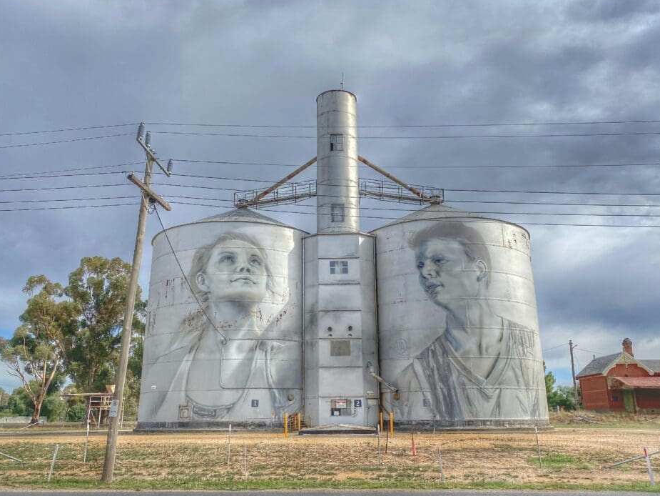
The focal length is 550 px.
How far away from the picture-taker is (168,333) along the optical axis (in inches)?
1522

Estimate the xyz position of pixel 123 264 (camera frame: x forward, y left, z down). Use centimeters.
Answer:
(6396, 2431, 197)

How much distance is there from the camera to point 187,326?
3801 centimetres

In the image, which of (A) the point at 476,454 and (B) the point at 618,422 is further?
(B) the point at 618,422

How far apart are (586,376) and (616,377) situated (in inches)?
242

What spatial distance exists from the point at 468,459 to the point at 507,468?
2.27 m

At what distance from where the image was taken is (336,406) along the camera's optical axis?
3696 cm

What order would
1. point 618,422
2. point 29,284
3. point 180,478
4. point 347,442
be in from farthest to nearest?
point 29,284, point 618,422, point 347,442, point 180,478

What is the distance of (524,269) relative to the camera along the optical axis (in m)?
40.7

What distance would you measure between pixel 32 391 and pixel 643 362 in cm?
7149

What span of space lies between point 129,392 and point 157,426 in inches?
1338

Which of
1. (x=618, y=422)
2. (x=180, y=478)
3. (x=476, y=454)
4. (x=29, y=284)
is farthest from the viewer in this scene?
(x=29, y=284)

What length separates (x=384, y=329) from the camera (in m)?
39.2

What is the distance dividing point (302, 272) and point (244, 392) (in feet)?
32.3

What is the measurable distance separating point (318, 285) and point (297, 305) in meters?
2.19

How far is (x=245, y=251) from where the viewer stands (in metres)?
39.4

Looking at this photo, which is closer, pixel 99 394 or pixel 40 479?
pixel 40 479

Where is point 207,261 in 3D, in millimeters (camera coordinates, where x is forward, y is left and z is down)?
(39086, 8756, 1000)

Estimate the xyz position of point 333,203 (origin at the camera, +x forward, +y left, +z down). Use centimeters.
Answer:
(4247, -28, -347)

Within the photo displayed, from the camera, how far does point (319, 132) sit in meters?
44.9

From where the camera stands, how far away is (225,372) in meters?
36.5

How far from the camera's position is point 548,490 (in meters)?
14.1
